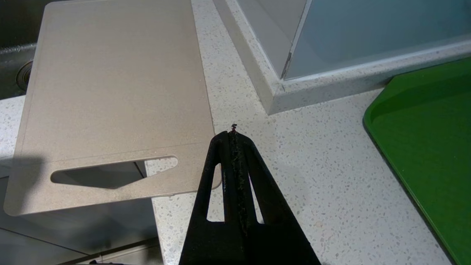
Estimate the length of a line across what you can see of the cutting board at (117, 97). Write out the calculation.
Physical size ≈ 24.9 cm
Edges: (23, 110), (205, 86)
Apparent size = √((205 − 23)² + (110 − 86)²) = 184 px
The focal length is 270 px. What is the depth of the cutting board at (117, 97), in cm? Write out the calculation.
Distance from the camera = focal length × physical size / apparent size = 270 × 24.9 / 184 = 36.5 cm
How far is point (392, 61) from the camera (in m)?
0.338
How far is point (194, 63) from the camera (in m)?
0.393
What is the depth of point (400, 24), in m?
0.288
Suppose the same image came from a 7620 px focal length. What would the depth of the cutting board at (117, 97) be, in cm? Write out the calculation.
Distance from the camera = focal length × physical size / apparent size = 7620 × 24.9 / 184 = 1031.2 cm
